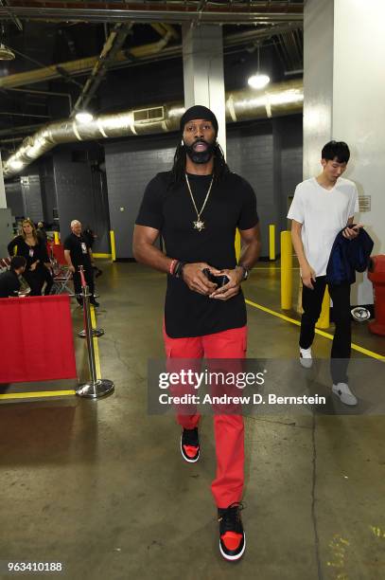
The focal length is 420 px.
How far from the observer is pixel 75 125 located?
13242mm

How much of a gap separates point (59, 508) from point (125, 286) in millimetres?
7724

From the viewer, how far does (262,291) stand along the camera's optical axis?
8.47 metres

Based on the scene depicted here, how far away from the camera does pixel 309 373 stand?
13.5 ft

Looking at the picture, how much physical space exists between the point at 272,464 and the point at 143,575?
1.12 m

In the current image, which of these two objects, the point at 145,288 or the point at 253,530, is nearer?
the point at 253,530

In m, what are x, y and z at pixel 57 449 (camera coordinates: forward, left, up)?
(3.04, 0.97, -1.15)

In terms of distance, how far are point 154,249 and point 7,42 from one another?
37.3 feet

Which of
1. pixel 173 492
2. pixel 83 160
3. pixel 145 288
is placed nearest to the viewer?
pixel 173 492

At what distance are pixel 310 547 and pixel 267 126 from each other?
12192mm

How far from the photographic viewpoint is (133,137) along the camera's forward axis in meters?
14.2

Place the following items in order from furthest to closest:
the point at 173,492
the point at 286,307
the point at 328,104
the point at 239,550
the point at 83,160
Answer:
the point at 83,160
the point at 286,307
the point at 328,104
the point at 173,492
the point at 239,550

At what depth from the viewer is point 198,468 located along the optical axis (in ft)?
8.85

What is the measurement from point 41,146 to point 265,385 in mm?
14025

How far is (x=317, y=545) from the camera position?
2.04 m

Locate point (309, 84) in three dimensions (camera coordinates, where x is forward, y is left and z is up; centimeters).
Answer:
(592, -165, 288)

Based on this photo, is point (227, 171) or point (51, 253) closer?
point (227, 171)

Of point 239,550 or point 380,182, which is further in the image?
point 380,182

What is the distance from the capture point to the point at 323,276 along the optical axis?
3.49 metres

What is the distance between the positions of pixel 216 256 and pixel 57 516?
1.67 meters

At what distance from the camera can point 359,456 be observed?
109 inches

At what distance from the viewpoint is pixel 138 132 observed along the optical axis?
40.3ft

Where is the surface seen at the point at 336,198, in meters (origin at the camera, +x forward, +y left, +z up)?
(3.44, -1.17, 0.75)
